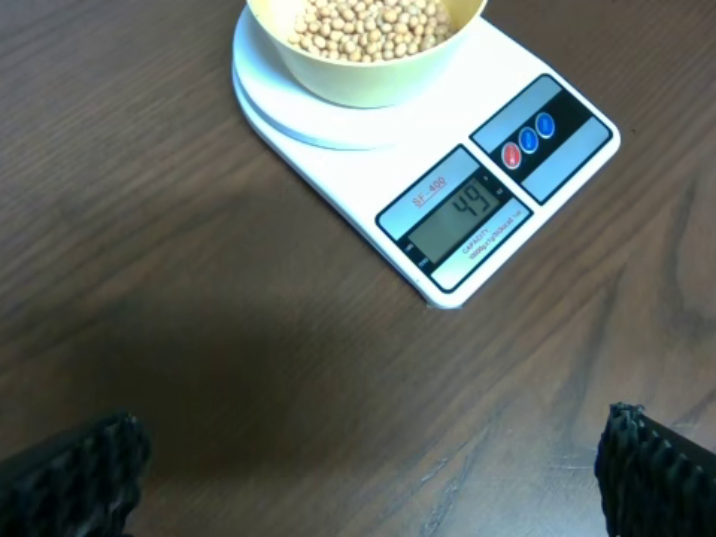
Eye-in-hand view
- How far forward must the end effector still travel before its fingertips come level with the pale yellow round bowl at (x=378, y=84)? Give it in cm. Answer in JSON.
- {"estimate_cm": 17}
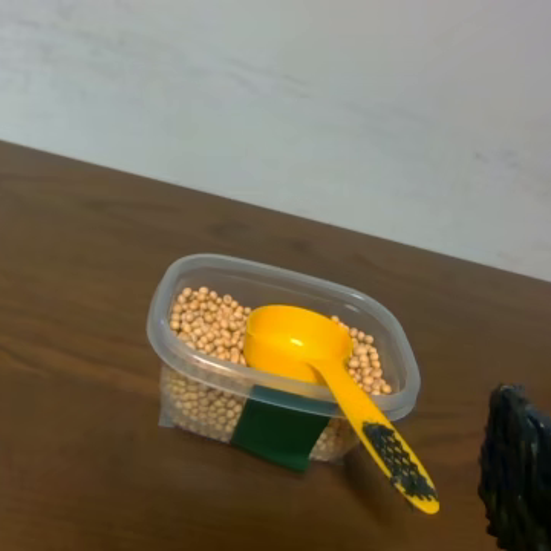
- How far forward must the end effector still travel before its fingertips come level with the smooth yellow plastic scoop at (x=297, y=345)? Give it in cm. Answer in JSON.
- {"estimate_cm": 17}
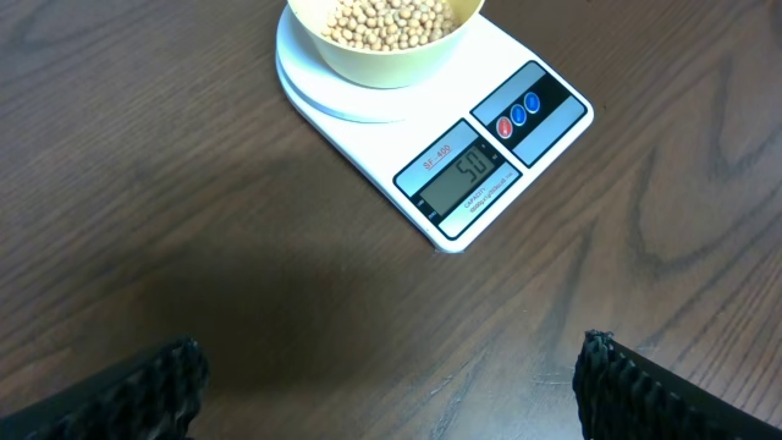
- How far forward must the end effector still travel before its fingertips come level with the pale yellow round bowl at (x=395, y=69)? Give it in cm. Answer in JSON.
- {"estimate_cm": 17}
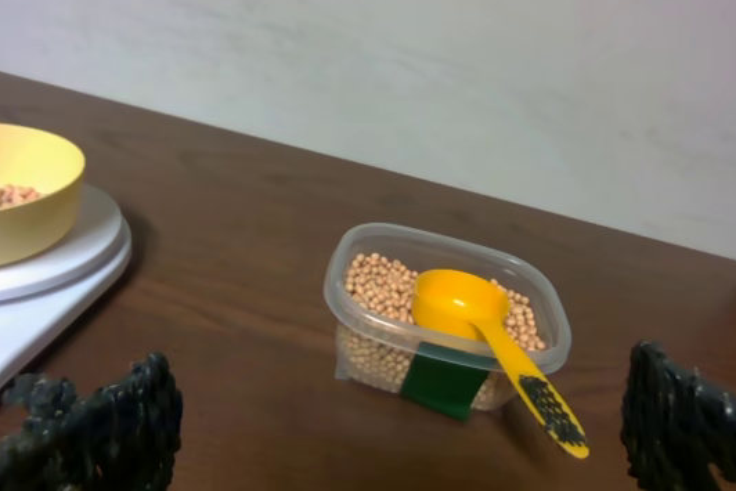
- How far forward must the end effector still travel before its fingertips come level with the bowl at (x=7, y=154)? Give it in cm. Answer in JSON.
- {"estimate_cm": 23}
